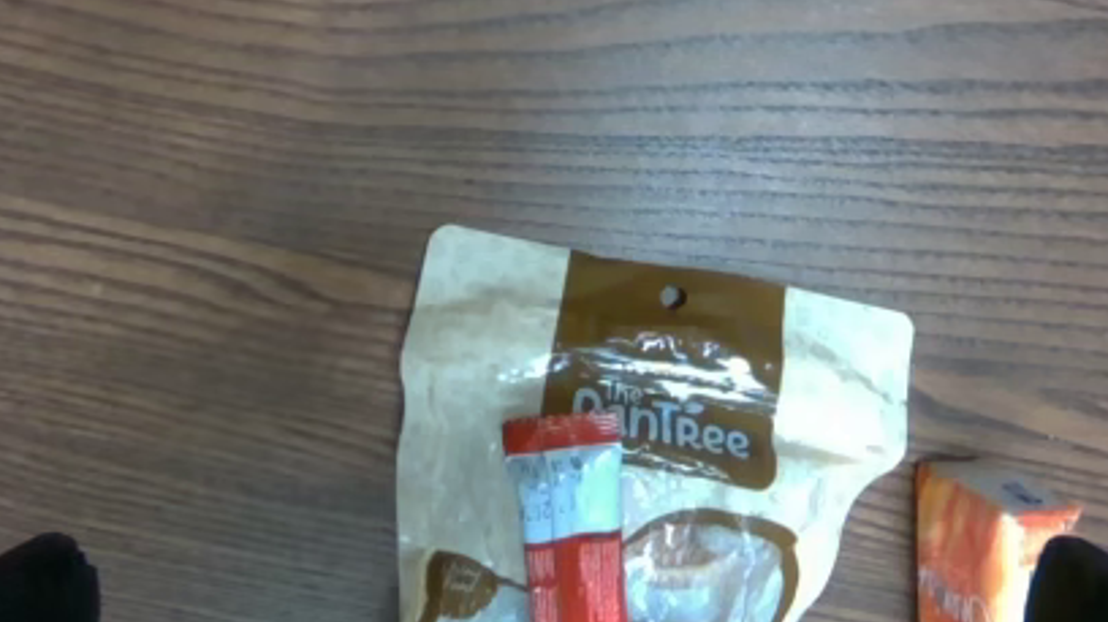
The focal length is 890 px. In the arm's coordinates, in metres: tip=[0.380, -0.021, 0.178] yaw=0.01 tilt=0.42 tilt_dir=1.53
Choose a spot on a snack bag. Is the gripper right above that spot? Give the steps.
Snack bag: at (742, 370)
Where the gripper would land: (532, 369)
Gap right in the picture ≈ 0.063 m
Gap up in the picture ≈ -0.001 m
Picture right, in the arm's axes = (cos(yaw), sin(yaw)) = (cos(0.01), sin(0.01)) = (1.000, 0.010)
Picture up, in the arm's axes = (-sin(yaw), cos(yaw)) = (-0.010, 1.000)
Move = gap right × picture right + gap up × picture up = 0.063 × (1.000, 0.010) + (-0.001) × (-0.010, 1.000) = (0.063, 0.000) m
Goal = tip + move = (0.380, -0.021) + (0.063, 0.000) = (0.443, -0.021) m
Length of the move = √(0.063² + 0.000²) = 0.063 m
Lined up (within 0.02 m)? 0.063 ≥ 0.02, so no
